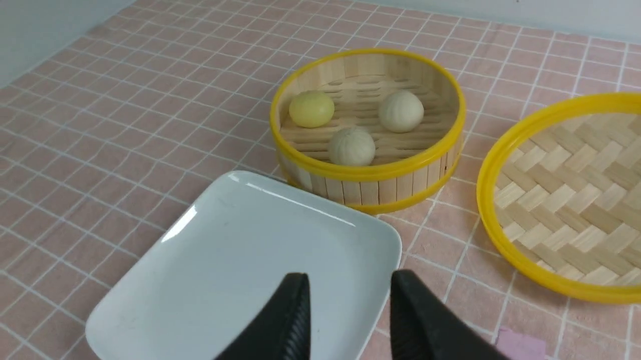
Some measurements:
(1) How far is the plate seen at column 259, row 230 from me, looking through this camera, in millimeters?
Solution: 491 millimeters or so.
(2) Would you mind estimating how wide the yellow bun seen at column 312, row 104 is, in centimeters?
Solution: Around 5 centimeters, I'd say.
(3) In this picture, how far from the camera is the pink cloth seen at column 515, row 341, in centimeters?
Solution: It's 35 centimeters away.
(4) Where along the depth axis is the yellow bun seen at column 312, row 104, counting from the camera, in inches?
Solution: Somewhere near 21 inches.
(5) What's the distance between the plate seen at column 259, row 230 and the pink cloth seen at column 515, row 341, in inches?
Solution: Roughly 11 inches in a straight line.
